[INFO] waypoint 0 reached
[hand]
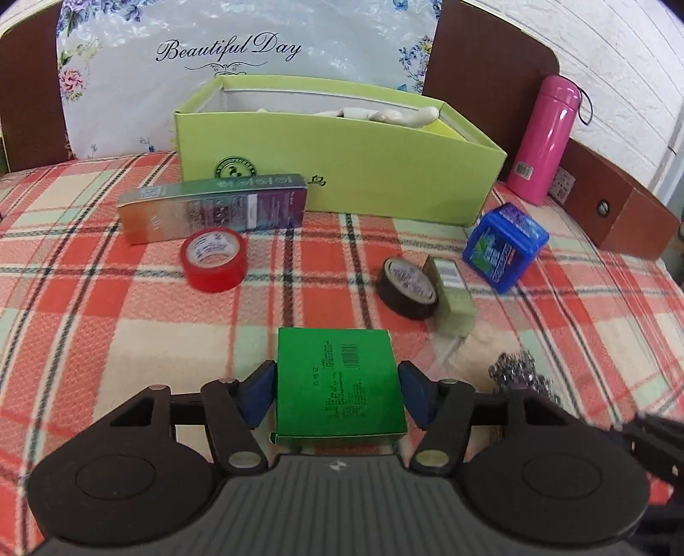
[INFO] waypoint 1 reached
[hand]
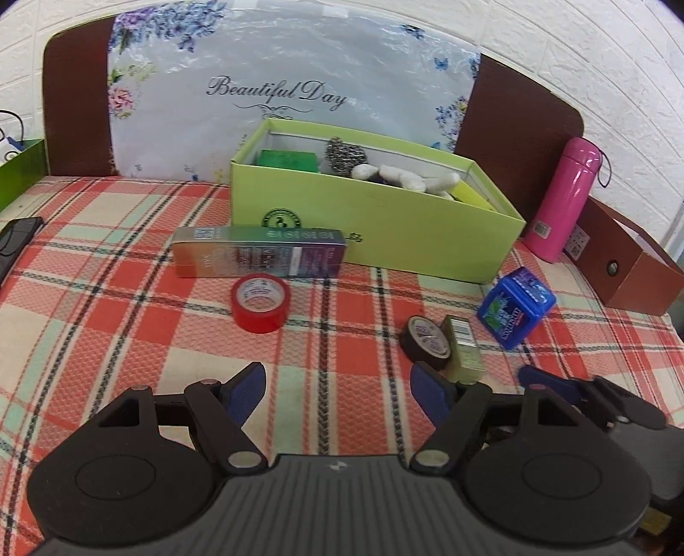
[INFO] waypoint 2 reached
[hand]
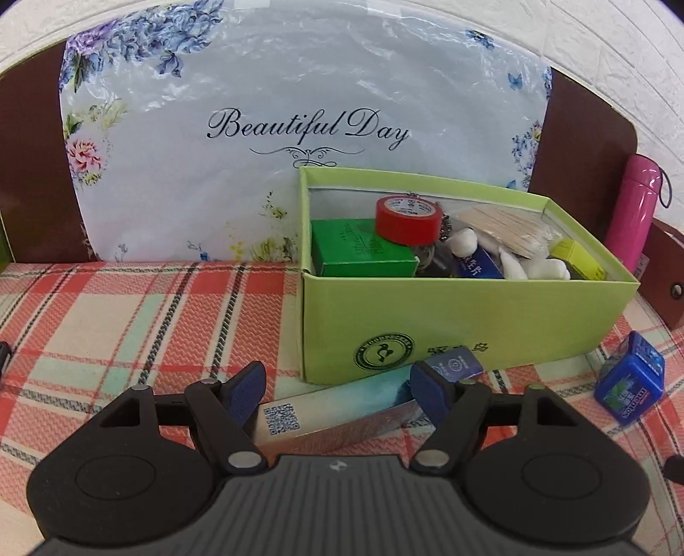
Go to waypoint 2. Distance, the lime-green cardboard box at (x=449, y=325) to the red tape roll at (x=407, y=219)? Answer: 7.2 cm
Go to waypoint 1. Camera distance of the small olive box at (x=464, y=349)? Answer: Somewhere near 22.7 cm.
